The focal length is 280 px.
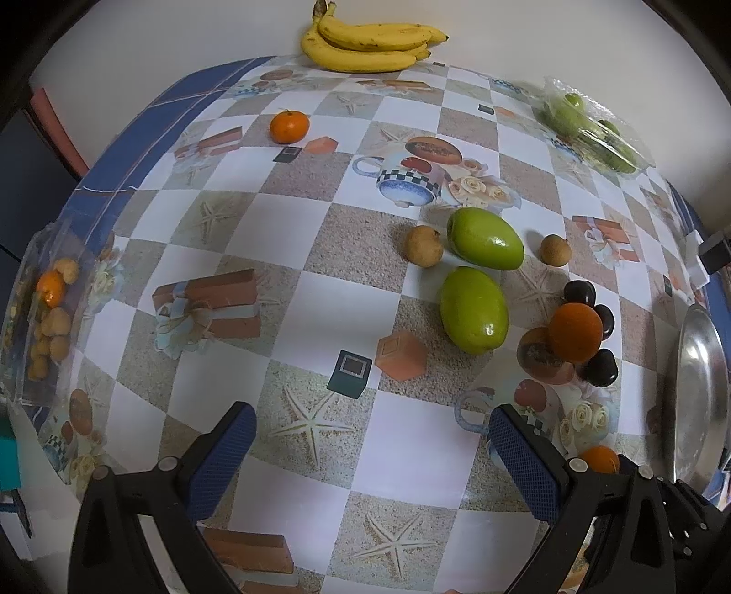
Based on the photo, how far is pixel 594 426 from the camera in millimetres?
149

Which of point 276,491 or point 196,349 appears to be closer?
point 276,491

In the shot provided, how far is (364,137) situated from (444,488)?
29.0 cm

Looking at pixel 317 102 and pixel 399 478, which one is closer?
pixel 399 478

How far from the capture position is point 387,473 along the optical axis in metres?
0.144

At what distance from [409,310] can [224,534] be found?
0.193m

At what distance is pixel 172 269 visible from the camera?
0.598 ft

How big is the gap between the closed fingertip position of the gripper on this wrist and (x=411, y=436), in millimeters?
44

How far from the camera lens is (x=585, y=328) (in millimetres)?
139

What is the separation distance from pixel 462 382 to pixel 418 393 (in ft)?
0.093

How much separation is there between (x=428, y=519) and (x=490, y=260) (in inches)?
6.52

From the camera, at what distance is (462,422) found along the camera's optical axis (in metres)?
0.152

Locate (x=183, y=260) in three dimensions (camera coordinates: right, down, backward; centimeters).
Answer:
(-14.9, -4.9, -18.4)

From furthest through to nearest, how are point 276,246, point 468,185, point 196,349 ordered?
1. point 468,185
2. point 276,246
3. point 196,349

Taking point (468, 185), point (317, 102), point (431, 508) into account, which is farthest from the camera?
point (317, 102)

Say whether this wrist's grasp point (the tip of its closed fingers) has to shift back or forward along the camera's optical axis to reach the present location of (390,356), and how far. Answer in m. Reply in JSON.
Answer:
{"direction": "forward", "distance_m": 0.034}

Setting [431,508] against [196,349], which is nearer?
[431,508]

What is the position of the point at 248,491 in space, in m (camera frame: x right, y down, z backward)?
(-0.074, 0.103, -0.136)

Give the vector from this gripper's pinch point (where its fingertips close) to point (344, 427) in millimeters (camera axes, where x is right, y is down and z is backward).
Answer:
(-15, 25, -21)

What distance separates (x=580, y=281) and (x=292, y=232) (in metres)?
0.214

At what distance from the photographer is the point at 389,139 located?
0.741ft

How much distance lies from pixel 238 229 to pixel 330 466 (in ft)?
0.591

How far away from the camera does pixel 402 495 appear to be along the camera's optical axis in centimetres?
13.9

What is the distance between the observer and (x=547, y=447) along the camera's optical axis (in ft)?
0.242

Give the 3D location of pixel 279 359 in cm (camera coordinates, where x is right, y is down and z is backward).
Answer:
(-5.5, 2.3, -16.3)

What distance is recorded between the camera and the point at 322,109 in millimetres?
243

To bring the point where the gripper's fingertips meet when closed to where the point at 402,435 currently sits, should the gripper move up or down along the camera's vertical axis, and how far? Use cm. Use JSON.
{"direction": "down", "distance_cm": 3.0}
